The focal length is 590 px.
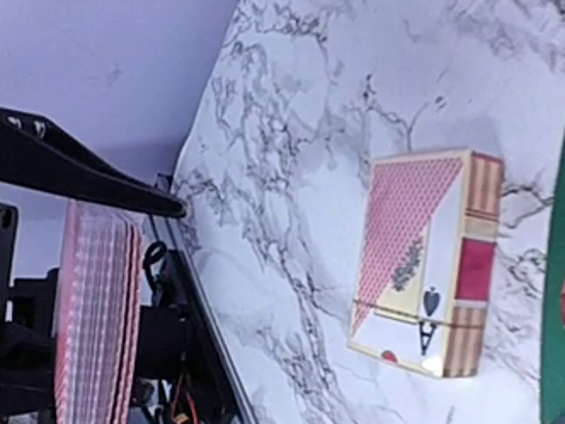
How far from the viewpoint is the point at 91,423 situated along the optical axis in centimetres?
14.7

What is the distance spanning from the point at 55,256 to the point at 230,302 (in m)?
0.33

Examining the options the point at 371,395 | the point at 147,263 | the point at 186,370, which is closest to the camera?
the point at 371,395

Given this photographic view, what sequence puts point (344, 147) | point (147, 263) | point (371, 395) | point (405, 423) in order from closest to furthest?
1. point (405, 423)
2. point (371, 395)
3. point (344, 147)
4. point (147, 263)

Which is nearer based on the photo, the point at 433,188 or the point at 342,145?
the point at 433,188

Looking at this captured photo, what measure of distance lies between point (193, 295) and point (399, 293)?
287mm

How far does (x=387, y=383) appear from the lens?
270mm

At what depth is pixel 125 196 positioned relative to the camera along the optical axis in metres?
0.18

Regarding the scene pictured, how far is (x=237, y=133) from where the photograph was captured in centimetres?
47.2

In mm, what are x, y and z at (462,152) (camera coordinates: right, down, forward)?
(71, -23, 224)

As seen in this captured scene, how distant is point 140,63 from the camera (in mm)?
572

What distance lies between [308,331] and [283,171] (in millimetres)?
112

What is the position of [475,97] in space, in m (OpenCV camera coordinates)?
(0.085, -0.050, 0.246)

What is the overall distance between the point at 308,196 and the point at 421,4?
0.14m

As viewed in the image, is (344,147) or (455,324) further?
(344,147)

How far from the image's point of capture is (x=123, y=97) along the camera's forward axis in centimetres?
58.7

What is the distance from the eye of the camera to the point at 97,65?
0.56 metres

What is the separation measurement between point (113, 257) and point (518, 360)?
15.3 centimetres

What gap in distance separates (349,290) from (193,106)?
37.3cm

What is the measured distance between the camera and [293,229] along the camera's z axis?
14.56 inches

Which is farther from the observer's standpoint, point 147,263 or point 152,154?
point 152,154

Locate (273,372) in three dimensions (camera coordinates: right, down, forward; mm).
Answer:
(-6, 102, 364)

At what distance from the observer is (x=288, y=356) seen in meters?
0.35
